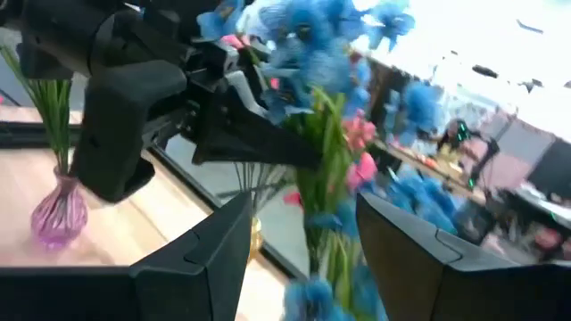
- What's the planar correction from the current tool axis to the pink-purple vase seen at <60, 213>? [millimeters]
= left by 301, then down by 142
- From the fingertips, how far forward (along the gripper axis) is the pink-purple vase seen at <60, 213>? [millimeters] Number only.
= 226
